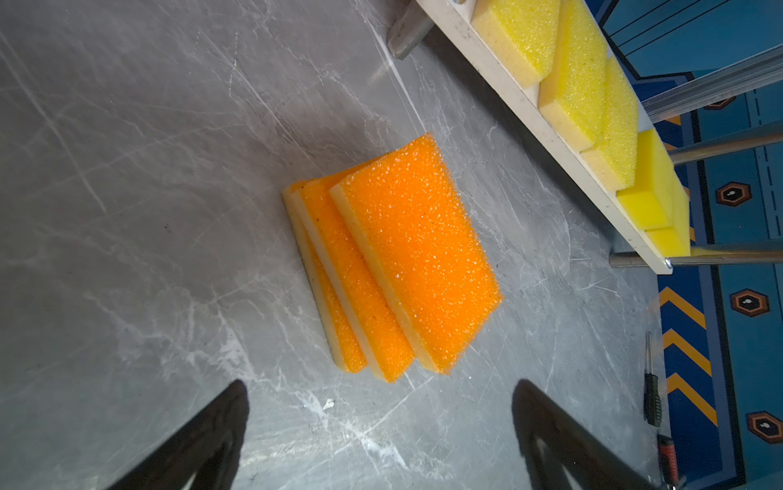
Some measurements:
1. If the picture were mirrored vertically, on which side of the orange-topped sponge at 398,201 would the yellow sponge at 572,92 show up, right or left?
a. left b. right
b
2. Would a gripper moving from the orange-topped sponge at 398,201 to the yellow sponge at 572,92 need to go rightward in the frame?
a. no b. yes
b
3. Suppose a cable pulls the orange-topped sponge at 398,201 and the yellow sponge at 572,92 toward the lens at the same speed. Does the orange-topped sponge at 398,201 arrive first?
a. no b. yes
b
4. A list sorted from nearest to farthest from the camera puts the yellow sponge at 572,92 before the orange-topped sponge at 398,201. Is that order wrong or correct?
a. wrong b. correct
a
